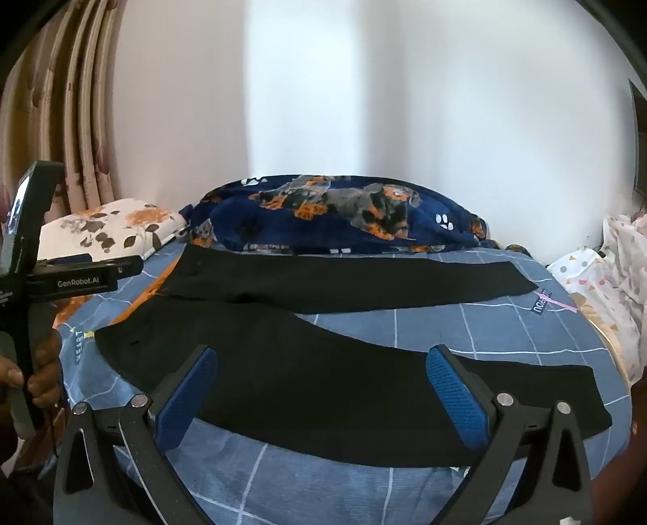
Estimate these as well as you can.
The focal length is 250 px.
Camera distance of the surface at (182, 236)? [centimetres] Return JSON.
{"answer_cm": 69}
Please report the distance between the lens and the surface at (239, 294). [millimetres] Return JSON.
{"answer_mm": 400}
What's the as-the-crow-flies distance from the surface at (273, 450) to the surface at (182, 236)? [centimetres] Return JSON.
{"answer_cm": 69}
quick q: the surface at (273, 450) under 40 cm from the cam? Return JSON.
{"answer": true}
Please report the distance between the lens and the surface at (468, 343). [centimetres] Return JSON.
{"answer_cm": 31}
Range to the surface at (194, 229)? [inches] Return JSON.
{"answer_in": 26}
